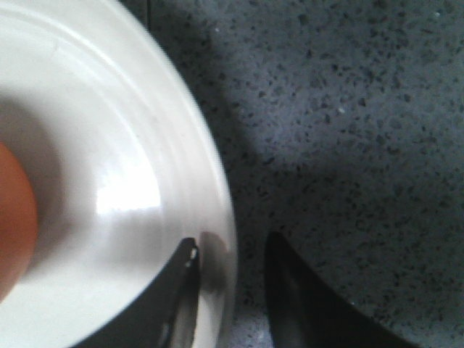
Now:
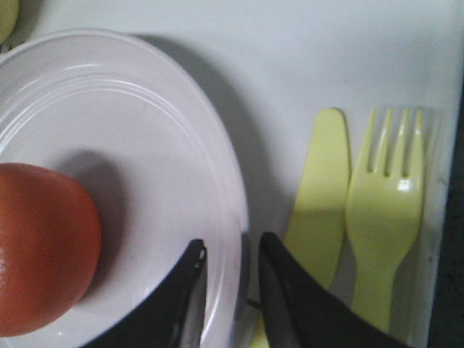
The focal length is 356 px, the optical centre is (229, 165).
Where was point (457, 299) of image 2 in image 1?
out of view
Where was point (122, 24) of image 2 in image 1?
out of view
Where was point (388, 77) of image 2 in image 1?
out of view
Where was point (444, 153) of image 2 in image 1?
out of view
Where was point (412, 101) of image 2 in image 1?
out of view
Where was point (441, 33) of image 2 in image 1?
out of view
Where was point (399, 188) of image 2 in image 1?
out of view
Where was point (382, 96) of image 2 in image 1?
out of view
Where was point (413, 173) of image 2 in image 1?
out of view
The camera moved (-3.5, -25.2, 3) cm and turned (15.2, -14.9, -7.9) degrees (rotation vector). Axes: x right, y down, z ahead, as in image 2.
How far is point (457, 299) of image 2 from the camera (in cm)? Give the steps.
In image 1: out of view, so can't triangulate
Depth: about 12.6 cm
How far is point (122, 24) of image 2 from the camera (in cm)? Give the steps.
In image 1: out of view, so can't triangulate
Depth: about 19.7 cm
